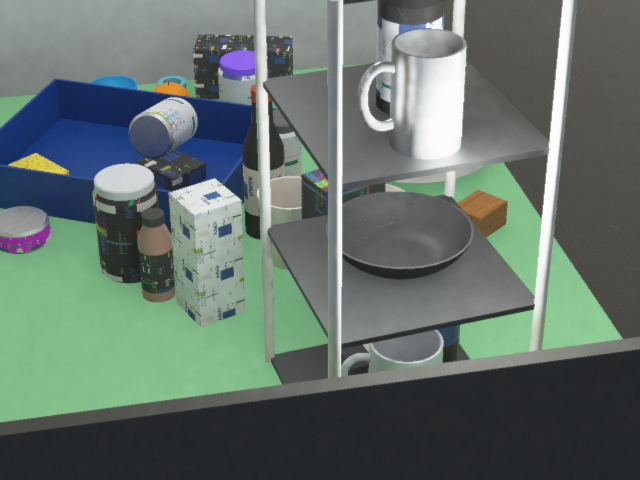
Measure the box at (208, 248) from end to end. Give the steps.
Physical span ≈ 18.9 cm
Endpoints: (203, 182), (214, 322)
Span in the image = √((214 − 203)² + (322 − 182)²) = 140 px
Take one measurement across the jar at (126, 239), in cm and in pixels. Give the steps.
Physical span ≈ 16.3 cm
Endpoints: (126, 164), (126, 282)
Span in the image = 282 − 164 = 118 px
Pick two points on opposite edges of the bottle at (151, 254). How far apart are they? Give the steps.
Physical span ≈ 4.4 cm
Endpoints: (139, 256), (172, 253)
Span in the image = √((172 − 139)² + (256 − 253)²) = 33 px
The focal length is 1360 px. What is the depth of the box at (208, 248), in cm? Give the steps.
Depth = focal length × physical span / span in the image = 1360 × 18.9 / 140 = 183.6 cm
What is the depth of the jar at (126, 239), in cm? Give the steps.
Depth = focal length × physical span / span in the image = 1360 × 16.3 / 118 = 187.9 cm
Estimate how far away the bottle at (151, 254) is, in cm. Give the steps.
Depth = focal length × physical span / span in the image = 1360 × 4.4 / 33 = 181.3 cm
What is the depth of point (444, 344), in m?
1.641
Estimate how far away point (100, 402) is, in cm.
167.2
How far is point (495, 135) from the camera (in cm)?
141.7
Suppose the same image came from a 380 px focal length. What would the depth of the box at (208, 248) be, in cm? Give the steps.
Depth = focal length × physical span / span in the image = 380 × 18.9 / 140 = 51.3 cm
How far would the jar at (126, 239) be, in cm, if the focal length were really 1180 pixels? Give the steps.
Depth = focal length × physical span / span in the image = 1180 × 16.3 / 118 = 163.0 cm
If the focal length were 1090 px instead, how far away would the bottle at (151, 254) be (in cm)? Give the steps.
Depth = focal length × physical span / span in the image = 1090 × 4.4 / 33 = 145.3 cm
